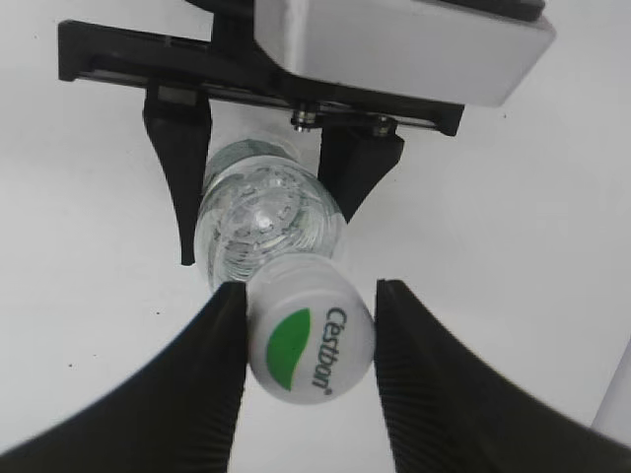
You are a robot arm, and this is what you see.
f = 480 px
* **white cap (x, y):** (311,340)
